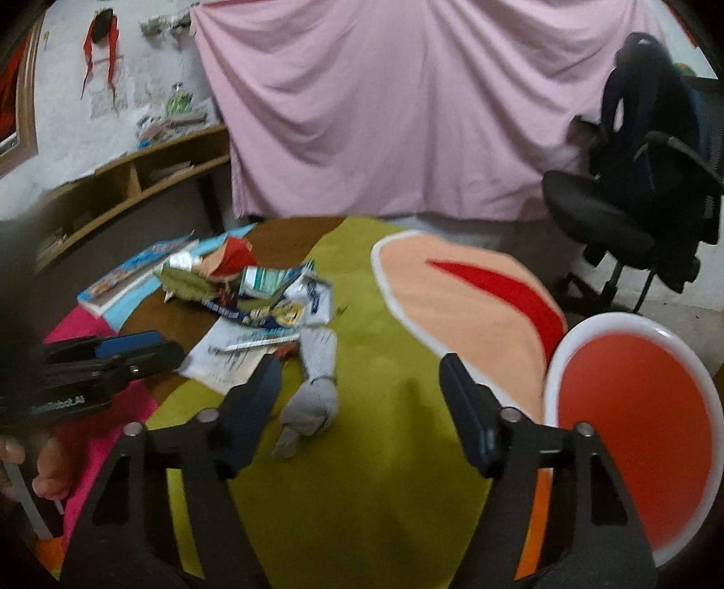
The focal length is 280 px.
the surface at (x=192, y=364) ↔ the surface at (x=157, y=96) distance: 54 inches.
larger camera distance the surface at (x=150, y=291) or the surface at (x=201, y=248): The surface at (x=201, y=248).
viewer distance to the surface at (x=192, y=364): 6 inches.
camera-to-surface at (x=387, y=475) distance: 4 inches.
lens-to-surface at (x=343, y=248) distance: 10 inches.
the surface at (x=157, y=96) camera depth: 31 inches.
